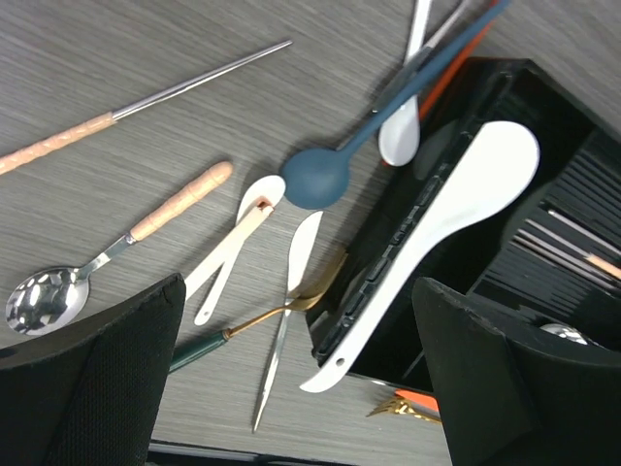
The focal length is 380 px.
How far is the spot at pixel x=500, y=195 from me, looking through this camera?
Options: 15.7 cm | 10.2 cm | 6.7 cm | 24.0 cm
24.0 cm

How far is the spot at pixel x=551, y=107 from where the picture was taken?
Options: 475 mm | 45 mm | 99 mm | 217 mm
217 mm

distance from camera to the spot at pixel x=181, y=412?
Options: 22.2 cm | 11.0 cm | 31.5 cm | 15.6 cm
31.5 cm

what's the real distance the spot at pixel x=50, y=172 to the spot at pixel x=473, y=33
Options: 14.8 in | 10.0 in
10.0 in

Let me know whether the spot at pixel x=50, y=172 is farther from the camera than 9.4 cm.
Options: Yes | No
Yes

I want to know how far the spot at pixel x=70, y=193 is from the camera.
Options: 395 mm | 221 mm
221 mm

